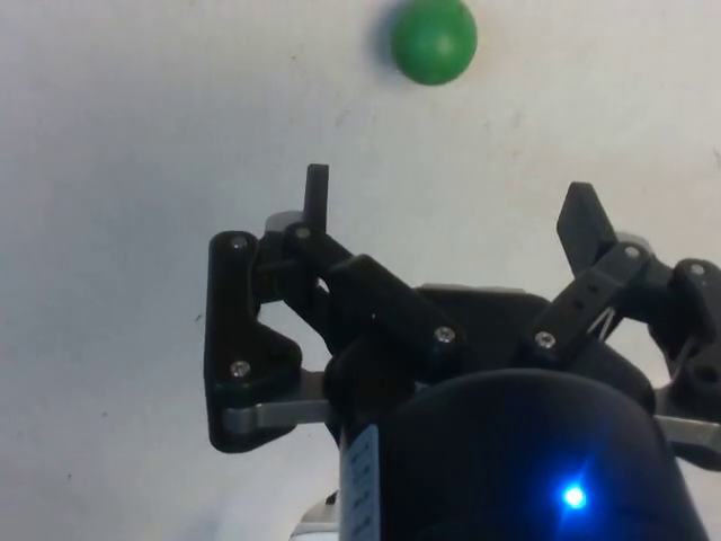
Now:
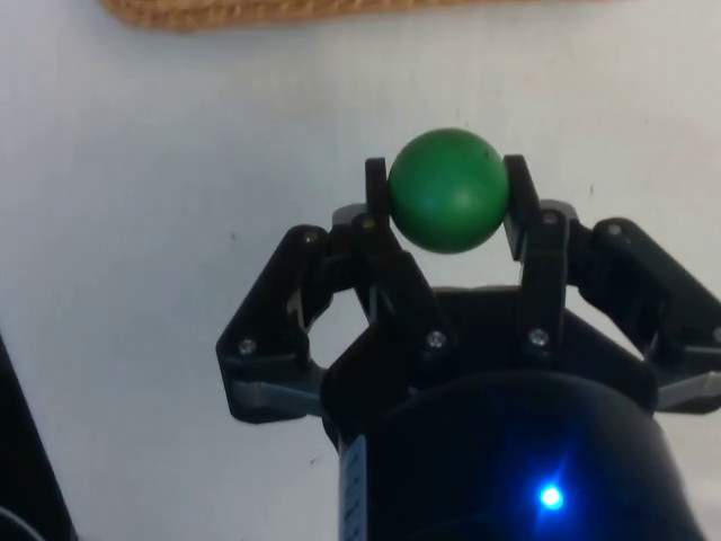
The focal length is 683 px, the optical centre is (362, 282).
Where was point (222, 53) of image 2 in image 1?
out of view
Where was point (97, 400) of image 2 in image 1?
out of view
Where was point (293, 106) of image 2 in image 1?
out of view
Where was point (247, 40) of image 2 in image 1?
out of view
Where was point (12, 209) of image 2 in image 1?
out of view
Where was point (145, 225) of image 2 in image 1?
out of view
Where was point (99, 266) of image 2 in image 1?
out of view
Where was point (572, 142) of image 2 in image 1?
out of view
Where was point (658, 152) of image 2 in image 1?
out of view
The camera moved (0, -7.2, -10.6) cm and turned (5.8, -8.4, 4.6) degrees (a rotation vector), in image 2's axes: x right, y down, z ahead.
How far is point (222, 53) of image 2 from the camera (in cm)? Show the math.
Match in image 1: out of view, so can't triangulate
Estimated depth: about 40.4 cm
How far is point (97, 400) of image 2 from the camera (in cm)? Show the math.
Match in image 1: out of view, so can't triangulate
Estimated depth: about 55.3 cm
